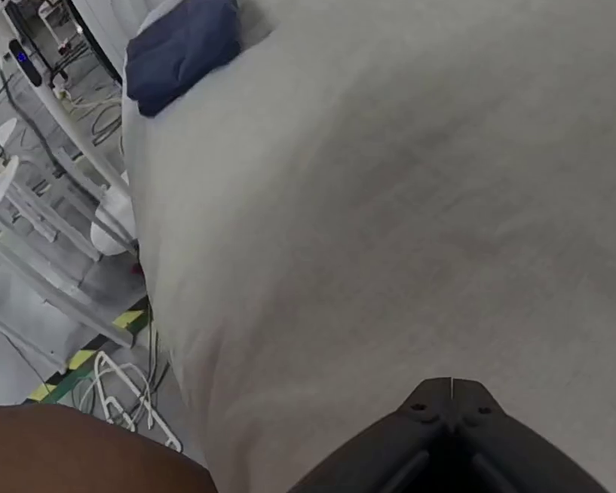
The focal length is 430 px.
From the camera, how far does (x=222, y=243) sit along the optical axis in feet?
0.939

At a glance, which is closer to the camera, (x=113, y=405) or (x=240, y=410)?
(x=240, y=410)

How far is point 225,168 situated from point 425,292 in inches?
7.61

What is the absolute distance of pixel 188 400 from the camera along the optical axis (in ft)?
0.809

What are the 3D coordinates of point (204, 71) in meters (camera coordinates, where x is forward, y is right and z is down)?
(0.442, -0.122, -0.181)

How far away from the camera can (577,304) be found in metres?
0.159

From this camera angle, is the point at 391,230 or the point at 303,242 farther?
the point at 303,242

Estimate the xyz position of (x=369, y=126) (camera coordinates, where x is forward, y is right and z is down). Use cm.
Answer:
(28.0, 4.0, -8.1)

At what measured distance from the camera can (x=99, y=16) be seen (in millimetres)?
882

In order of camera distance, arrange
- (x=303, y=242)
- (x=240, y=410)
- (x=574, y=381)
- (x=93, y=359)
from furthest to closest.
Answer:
(x=93, y=359) → (x=303, y=242) → (x=240, y=410) → (x=574, y=381)

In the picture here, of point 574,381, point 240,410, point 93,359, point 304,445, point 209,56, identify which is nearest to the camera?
point 574,381

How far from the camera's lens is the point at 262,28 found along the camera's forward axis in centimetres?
45.6

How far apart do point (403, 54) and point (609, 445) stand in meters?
0.300

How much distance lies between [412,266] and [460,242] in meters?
0.027

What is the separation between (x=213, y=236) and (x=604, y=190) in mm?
243

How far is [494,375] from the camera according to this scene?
16.4 centimetres

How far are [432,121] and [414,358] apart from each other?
0.151 m

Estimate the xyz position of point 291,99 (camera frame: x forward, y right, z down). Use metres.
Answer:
(0.340, -0.018, -0.118)

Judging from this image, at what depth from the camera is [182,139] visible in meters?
0.389

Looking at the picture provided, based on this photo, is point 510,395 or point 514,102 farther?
point 514,102

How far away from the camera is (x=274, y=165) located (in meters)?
0.302

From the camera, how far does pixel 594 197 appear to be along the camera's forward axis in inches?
6.97

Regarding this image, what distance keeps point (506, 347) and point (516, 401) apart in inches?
0.97
